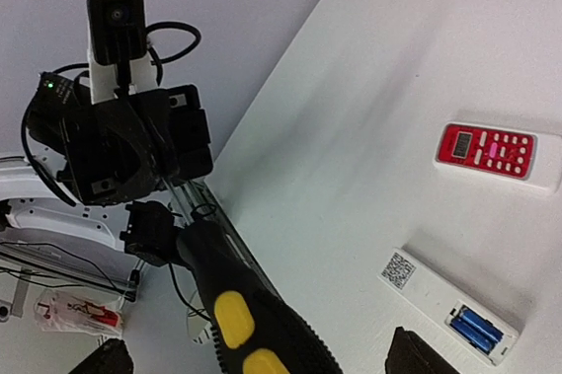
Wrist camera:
If you slide a sheet of paper down over the printed photo from its top edge, which of the red-faced remote at pixel 499,153 or the batteries at pixel 475,330 gets hidden first?

The red-faced remote

If the gripper moved right, as seen from its wrist camera, would that carry it toward the red-faced remote at pixel 499,153?

Yes

